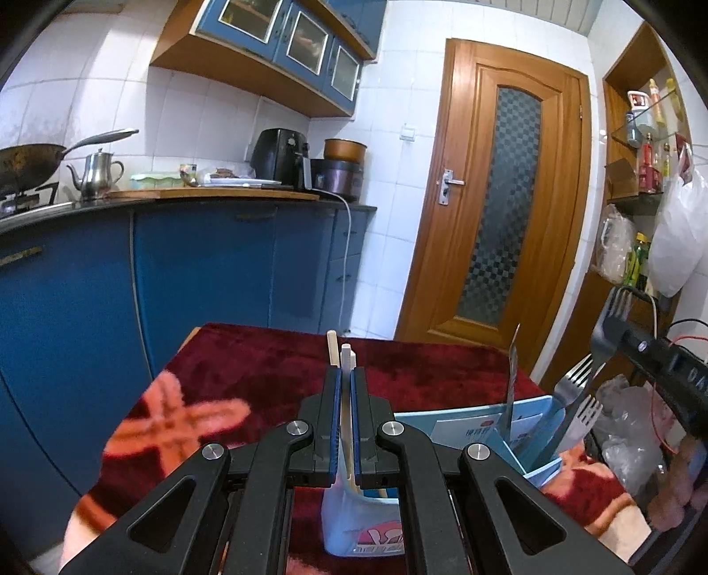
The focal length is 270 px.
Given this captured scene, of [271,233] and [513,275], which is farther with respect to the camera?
[513,275]

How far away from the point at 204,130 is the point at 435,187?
1099 mm

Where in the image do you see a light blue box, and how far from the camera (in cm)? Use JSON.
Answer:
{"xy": [465, 425], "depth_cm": 16.6}

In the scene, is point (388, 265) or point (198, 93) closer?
point (198, 93)

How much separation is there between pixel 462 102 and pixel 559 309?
1.163 m

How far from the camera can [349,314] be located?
1.646 m

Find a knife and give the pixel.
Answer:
(513, 381)

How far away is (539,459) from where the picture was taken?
0.168 m

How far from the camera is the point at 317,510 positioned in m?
0.171

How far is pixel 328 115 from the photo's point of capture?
1327 mm

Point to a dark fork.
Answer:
(613, 310)

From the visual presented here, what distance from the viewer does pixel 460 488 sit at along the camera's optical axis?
61 mm

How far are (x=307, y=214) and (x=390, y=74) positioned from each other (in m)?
1.085

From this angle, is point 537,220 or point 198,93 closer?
point 198,93

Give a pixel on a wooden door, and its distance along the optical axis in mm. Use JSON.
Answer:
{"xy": [500, 199], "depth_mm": 1107}

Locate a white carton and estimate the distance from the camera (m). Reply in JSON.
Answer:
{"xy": [354, 522], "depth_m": 0.108}

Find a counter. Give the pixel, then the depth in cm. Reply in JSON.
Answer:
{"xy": [199, 195], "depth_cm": 48.6}

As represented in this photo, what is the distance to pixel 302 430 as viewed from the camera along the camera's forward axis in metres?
0.078

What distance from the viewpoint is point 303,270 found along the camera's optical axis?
104.1cm

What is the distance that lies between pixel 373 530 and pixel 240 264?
0.727 meters

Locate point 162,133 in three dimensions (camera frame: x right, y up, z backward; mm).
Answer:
(-701, 639, -701)

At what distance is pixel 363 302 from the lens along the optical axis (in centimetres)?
163.3

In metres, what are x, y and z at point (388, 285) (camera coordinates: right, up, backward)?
(0.227, 0.099, -1.539)
